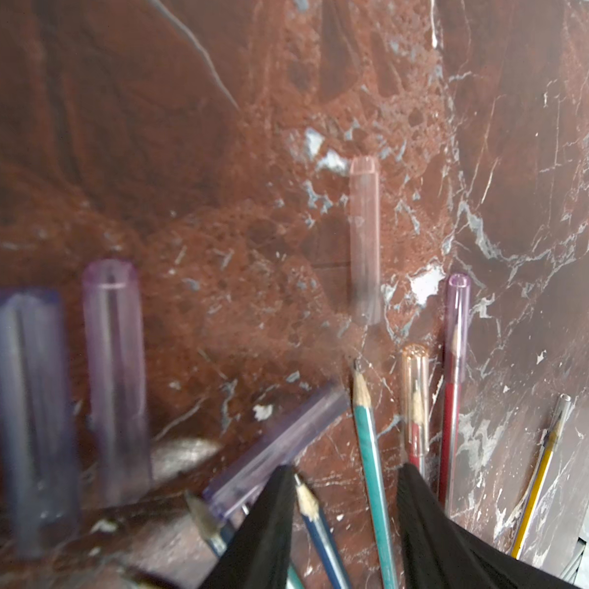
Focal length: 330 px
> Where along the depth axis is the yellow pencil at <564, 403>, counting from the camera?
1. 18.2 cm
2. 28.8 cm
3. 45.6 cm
2
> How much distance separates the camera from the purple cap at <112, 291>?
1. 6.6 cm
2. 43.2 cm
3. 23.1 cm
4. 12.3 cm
1
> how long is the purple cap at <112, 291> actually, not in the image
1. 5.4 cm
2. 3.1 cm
1
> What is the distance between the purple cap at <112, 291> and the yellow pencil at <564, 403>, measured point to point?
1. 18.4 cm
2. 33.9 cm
2
